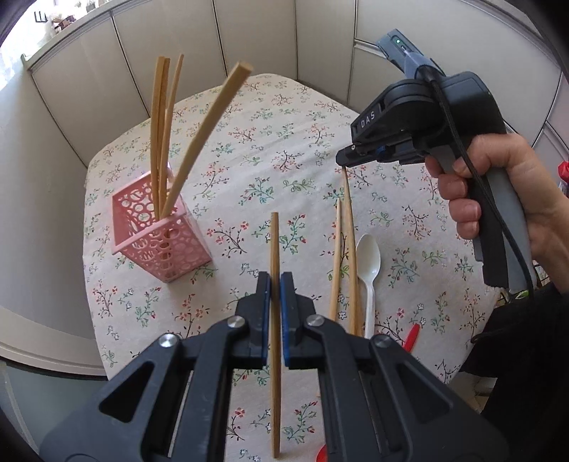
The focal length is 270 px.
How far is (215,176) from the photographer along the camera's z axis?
1.045 feet

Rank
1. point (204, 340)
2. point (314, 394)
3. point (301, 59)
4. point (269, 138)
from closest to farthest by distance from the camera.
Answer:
point (204, 340) → point (314, 394) → point (269, 138) → point (301, 59)

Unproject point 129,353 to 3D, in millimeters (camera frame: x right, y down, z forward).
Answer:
(-167, 150, 179)

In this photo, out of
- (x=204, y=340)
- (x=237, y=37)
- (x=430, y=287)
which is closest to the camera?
(x=204, y=340)

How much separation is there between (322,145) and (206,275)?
0.845 ft

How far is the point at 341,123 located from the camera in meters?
0.37

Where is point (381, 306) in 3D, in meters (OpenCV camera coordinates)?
(0.114, 0.089, 0.202)

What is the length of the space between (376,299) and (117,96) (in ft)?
3.34

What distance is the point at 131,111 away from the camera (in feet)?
2.24

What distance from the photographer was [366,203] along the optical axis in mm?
273

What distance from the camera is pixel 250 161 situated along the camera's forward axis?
0.33m

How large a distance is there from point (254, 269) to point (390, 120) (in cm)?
19.2

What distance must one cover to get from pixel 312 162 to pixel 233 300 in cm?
21.9

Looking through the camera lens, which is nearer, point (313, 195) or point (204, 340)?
point (204, 340)

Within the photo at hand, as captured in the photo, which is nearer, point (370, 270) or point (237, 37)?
point (370, 270)

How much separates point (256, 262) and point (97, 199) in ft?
1.12

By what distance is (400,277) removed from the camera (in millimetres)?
217

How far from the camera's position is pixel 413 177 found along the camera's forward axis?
0.29 m

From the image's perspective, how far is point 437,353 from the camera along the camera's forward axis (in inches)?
6.34

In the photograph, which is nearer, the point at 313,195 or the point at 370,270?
the point at 370,270

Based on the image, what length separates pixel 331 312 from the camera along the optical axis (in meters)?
0.20

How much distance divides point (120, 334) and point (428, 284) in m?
0.37

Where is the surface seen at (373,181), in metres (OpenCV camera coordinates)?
(0.143, -0.061, 0.291)
